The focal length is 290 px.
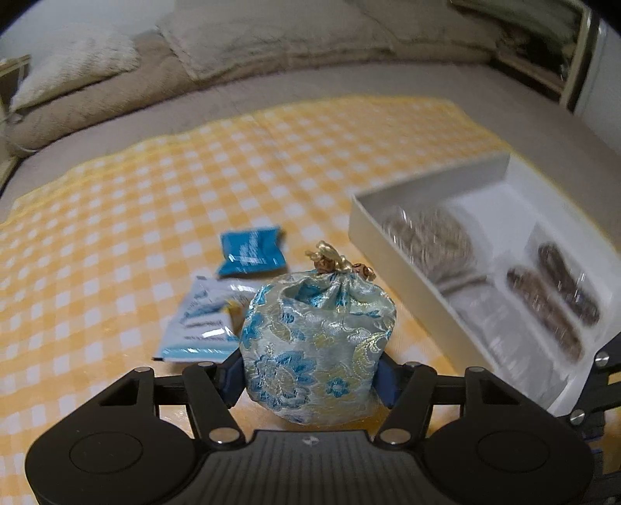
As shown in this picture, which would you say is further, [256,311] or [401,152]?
[401,152]

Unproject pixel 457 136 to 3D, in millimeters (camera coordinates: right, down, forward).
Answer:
(285, -284, 453)

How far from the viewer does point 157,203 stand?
0.311 meters

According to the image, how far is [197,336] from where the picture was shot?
18.4 centimetres

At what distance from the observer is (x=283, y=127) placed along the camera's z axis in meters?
0.421

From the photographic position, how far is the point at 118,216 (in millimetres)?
294

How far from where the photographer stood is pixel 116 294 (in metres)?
0.230

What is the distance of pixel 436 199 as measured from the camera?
1.015 ft

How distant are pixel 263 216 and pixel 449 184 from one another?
0.223 metres

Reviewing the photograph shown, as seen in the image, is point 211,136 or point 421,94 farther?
point 421,94

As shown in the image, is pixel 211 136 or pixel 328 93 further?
pixel 328 93

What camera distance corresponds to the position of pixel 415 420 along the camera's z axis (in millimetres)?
66

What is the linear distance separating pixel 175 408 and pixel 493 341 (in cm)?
24.1

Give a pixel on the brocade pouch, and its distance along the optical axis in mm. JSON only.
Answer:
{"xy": [318, 334], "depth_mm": 107}

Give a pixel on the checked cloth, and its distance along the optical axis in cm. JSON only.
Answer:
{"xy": [117, 218], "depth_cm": 29.3}

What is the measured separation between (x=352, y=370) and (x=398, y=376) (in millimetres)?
18

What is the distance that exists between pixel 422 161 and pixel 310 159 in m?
0.168

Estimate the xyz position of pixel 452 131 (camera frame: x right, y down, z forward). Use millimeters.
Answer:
(281, -300, 463)

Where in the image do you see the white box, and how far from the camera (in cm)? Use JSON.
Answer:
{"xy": [388, 237], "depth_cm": 21.9}

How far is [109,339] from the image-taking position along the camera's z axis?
0.201m
